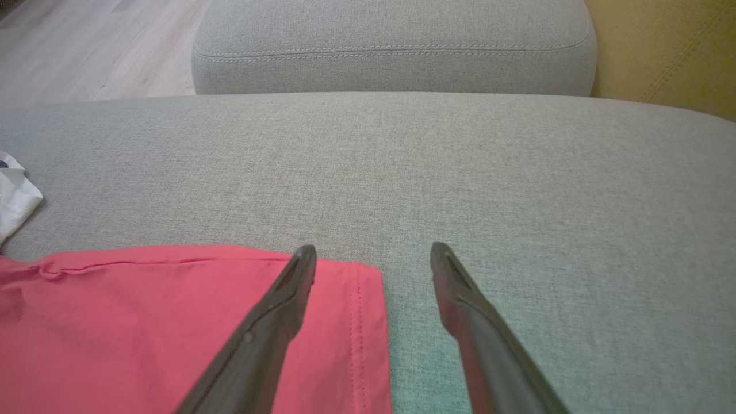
From this vantage point, how far off is point column 422, row 49? Report lengths in cm. Answer in a sentence. -> The distance between the lens and point column 422, row 49 is 32.7 cm.
Find which of point column 422, row 225 and the back cushion at column 391, row 45 lies farther from the camera. Answer in a sentence. -> When point column 422, row 225 and the back cushion at column 391, row 45 are compared by camera distance, the farther is the back cushion at column 391, row 45.
Which has the lower depth value, point column 69, row 237 or point column 440, row 252? Answer in a sentence. -> Between point column 69, row 237 and point column 440, row 252, the one closer to the camera is point column 440, row 252.
From this vantage point, how far off is point column 234, row 228? Report lengths in cm. Answer in a sentence. -> The camera is separated from point column 234, row 228 by 17.6 cm.
camera to point column 384, row 163 distance pls
Report lengths in cm. Answer in a sentence. -> In this image, the depth of point column 384, row 163 is roughly 19.8 cm.
How far away from the viewer does point column 406, row 163 sit? Report lengths in cm. Answer in a sentence. -> Seen from the camera, point column 406, row 163 lies at a depth of 19.7 cm.
